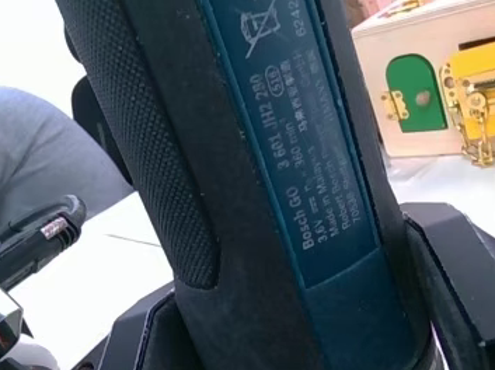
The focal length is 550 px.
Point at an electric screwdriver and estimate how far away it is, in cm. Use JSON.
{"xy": [202, 13], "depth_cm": 5.9}
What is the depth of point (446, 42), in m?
0.40
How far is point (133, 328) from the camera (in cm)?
8.0
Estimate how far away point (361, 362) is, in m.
0.07
